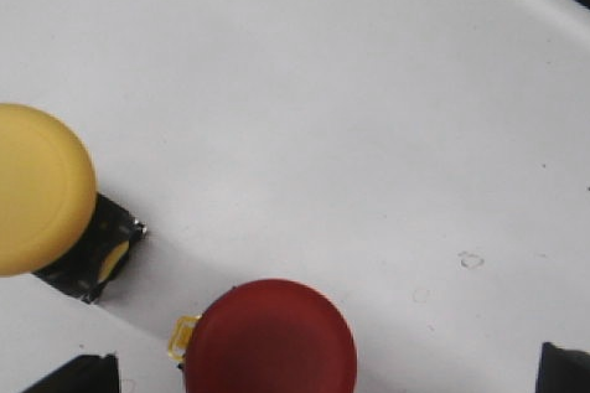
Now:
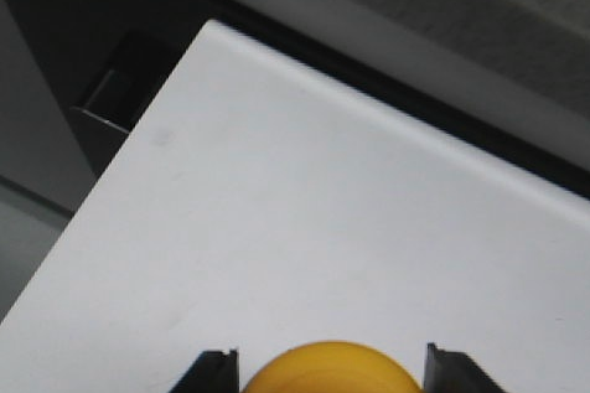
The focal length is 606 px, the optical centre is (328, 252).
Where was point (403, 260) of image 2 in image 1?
[345, 68]
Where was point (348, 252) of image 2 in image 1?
[273, 48]
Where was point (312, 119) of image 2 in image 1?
out of view
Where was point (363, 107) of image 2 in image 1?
out of view
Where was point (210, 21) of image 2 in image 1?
out of view
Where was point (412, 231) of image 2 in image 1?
[361, 30]
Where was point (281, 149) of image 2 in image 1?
out of view
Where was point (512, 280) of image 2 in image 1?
[485, 109]
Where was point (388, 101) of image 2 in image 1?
out of view
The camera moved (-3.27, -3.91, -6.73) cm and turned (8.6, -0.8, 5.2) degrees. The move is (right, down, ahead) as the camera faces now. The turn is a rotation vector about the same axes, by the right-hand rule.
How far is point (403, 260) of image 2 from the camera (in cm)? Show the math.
Match in image 1: (345, 68)
Lens distortion: small
Without the rotation = (345, 68) rotated by (-8.6, 0.8, -5.2) degrees = (341, 162)
Disparity in y = 162 − 260 = -98 px
Pixels from centre = 162 − 252 = -90 px
Depth = (focal length × move down − pixels from centre × move ahead) / disparity = (606 × (-3.91) − (-90) × (-6.73)) / (-98) = (-2369.46 − 605.7) / (-98) = -2975.16 / (-98) = 30.4 cm
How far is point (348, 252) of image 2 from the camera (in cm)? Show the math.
Match in image 1: (273, 48)
Lens distortion: small
Without the rotation = (273, 48) rotated by (-8.6, 0.8, -5.2) degrees = (270, 150)
Disparity in y = 150 − 252 = -102 px
Pixels from centre = 150 − 252 = -102 px
Depth = (focal length × move down − pixels from centre × move ahead) / disparity = (606 × (-3.91) − (-102) × (-6.73)) / (-102) = (-2369.46 − 686.46) / (-102) = -3055.92 / (-102) = 30.0 cm
